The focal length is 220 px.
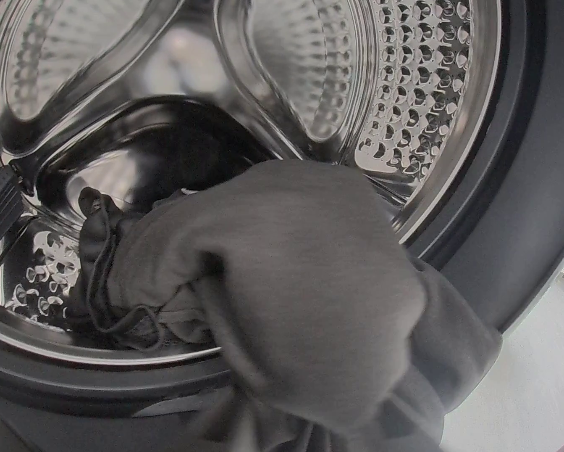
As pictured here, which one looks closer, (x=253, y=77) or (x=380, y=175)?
(x=253, y=77)

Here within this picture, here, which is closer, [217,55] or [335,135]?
[217,55]

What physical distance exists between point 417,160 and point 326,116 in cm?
15.3

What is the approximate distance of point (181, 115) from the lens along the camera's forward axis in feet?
0.701

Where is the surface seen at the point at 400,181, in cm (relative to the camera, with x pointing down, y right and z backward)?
(-5.9, 14.9, -25.4)

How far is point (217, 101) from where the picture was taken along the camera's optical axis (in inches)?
8.70

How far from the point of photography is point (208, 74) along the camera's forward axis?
0.648ft

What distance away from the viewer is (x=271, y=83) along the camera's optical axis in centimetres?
23.5

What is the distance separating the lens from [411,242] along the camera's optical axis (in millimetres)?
115

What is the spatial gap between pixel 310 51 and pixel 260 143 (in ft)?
0.466

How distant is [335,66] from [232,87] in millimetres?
166

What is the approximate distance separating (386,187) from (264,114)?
18.1cm

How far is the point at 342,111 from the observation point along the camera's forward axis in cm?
31.4

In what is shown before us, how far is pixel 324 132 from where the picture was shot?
321mm

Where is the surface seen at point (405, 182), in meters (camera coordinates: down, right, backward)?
(-0.057, 0.153, -0.248)

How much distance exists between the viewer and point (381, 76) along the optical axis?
25.8 cm

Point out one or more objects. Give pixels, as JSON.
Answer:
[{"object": "drum", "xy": [148, 50]}]

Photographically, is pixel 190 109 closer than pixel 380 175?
Yes
